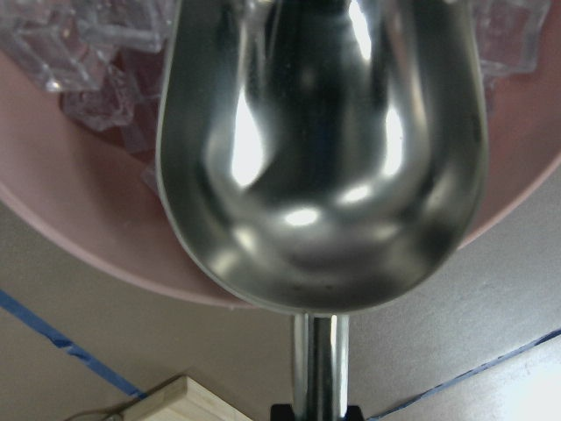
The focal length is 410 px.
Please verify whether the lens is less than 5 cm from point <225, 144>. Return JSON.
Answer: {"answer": false}
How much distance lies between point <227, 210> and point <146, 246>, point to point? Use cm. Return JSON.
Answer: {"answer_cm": 4.4}
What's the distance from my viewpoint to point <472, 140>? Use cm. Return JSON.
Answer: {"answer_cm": 12.6}
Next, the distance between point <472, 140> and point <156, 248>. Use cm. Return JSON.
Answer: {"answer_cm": 11.2}
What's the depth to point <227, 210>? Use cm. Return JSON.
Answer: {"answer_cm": 11.8}
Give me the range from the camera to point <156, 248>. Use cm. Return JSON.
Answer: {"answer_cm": 14.7}
